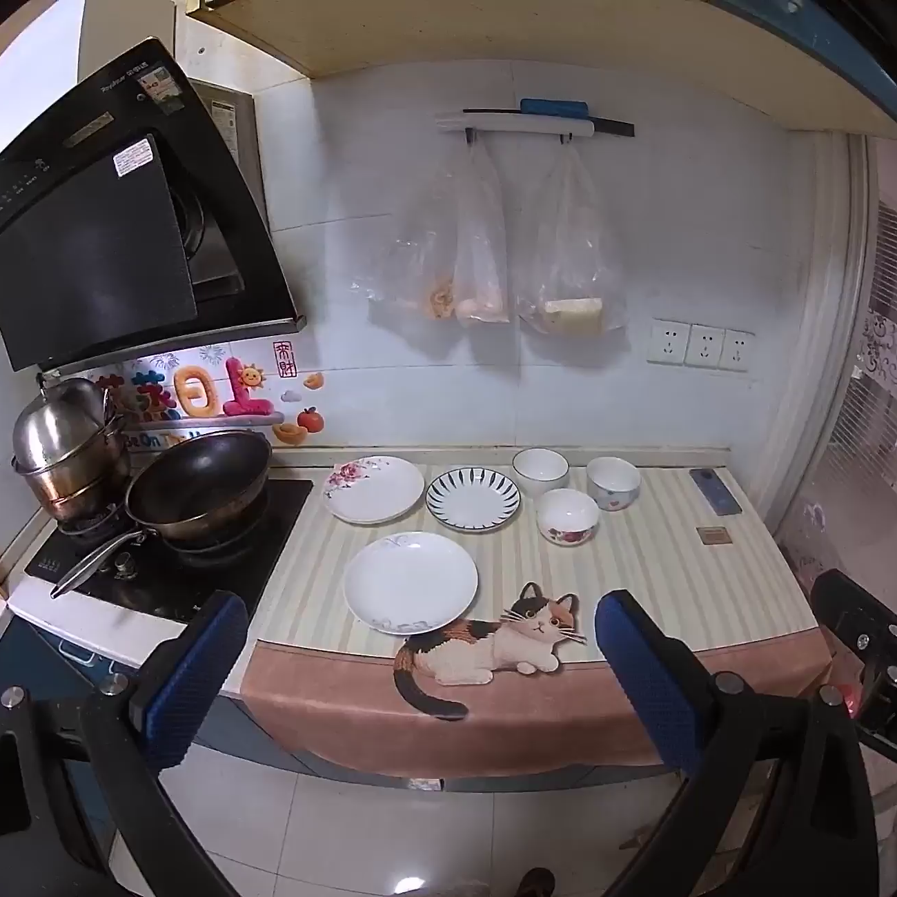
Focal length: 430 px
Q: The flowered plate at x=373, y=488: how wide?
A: ~8.3 inches
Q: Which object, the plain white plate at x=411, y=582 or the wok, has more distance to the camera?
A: The wok
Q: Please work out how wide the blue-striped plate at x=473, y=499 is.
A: ~7.4 inches
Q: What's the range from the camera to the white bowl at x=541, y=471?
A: ~32.8 inches
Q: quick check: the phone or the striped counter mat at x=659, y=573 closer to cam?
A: The striped counter mat
